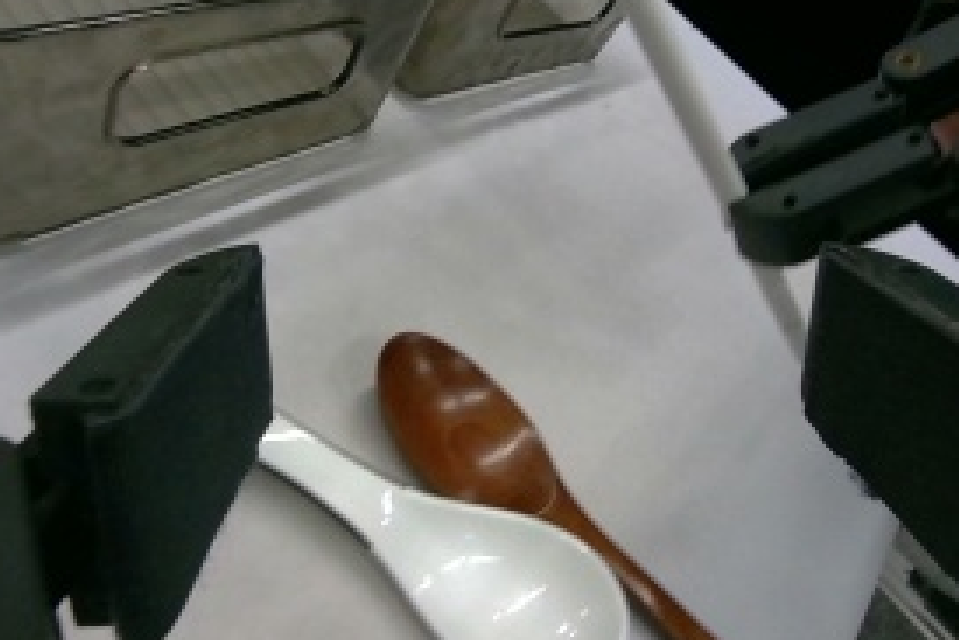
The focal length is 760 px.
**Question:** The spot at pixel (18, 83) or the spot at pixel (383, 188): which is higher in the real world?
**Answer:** The spot at pixel (18, 83).

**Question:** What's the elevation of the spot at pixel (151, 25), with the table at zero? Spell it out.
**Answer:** Seven centimetres.

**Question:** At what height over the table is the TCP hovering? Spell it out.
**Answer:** Twelve centimetres.

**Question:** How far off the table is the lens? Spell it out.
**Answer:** Twenty centimetres.

